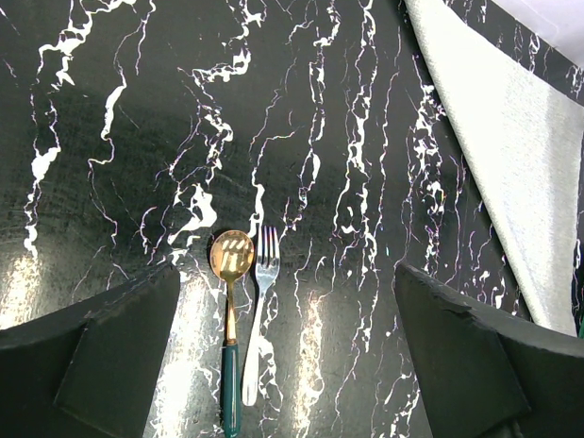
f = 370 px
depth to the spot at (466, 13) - 52.6 cm
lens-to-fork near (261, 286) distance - 34.4 cm
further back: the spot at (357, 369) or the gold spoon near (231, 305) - the spot at (357, 369)
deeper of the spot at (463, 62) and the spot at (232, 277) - the spot at (463, 62)
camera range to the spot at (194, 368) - 32.0 cm
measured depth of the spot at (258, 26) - 36.8 cm
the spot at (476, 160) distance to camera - 50.1 cm
